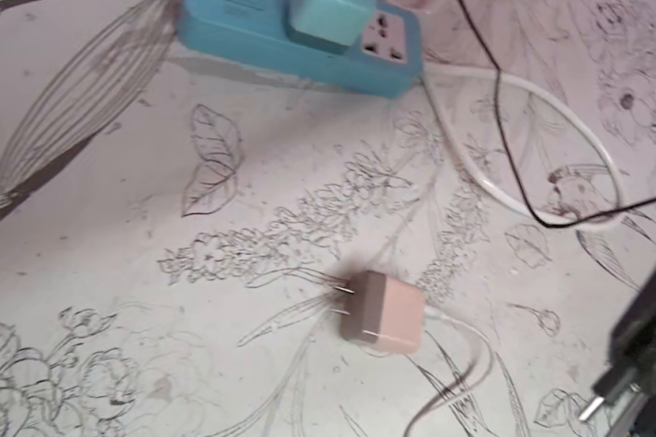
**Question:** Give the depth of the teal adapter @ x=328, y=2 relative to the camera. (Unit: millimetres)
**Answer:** 290 mm from the camera.

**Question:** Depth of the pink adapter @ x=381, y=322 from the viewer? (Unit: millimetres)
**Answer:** About 320 mm from the camera.

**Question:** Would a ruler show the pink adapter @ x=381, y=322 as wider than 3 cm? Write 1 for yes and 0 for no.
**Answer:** 1

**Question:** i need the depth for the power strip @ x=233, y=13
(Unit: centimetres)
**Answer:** 30.9 cm.

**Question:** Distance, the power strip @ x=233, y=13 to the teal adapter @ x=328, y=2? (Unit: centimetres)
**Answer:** Roughly 6.0 cm.

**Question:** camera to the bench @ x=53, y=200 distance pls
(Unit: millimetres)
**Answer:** Roughly 275 mm from the viewpoint.

